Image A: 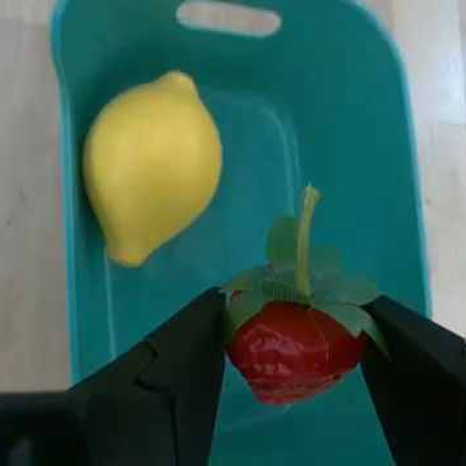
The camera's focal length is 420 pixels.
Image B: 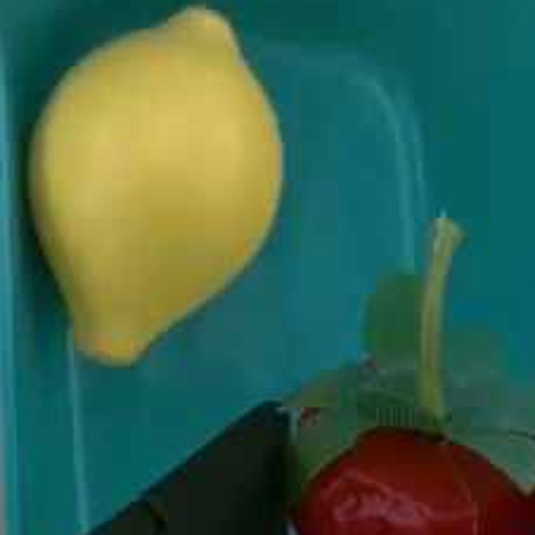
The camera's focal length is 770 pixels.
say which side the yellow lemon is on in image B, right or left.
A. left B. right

A.

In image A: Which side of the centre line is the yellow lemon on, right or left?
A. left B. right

A.

